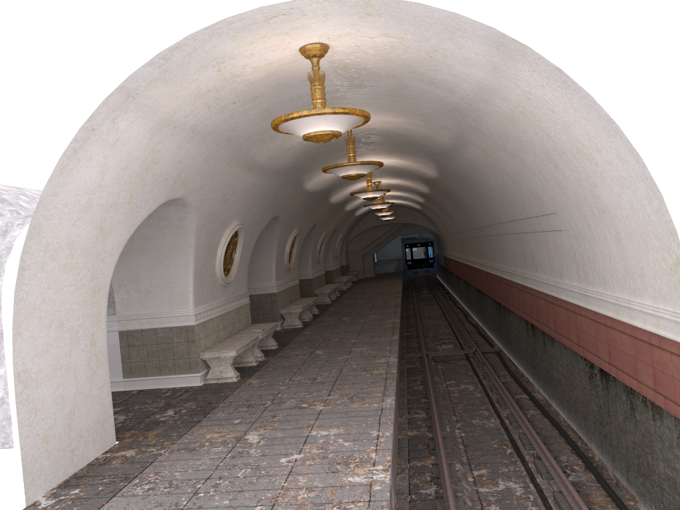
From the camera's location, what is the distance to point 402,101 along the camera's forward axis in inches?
316

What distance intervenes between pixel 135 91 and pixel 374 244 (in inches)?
1194

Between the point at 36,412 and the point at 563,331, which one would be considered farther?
the point at 563,331

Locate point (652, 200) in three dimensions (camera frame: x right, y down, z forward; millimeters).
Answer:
(2481, -430, 4677)

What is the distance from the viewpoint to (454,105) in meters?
7.36

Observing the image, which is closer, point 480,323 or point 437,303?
point 480,323

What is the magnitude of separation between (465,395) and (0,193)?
9586 millimetres

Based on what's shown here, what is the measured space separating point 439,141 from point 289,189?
4211 millimetres

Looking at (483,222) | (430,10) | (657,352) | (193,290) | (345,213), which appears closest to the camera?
(430,10)

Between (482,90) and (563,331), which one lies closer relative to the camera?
(482,90)

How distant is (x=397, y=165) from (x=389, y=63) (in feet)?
28.2

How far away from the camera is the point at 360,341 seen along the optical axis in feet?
40.2

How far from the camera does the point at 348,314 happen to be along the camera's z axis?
57.0 ft

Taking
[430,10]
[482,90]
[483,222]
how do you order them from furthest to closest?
1. [483,222]
2. [482,90]
3. [430,10]

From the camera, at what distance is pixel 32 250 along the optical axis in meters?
5.19

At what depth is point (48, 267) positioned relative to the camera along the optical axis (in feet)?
18.0

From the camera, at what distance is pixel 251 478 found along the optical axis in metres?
5.28

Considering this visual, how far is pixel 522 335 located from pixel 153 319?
7.34 m

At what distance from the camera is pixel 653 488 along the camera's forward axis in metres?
5.92

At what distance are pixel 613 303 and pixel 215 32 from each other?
187 inches

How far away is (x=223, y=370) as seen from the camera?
9.51 m

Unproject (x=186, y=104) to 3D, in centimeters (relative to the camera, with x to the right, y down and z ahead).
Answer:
(-159, -155, 608)

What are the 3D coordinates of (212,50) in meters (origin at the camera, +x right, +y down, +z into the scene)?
(-1.15, -1.84, 5.30)
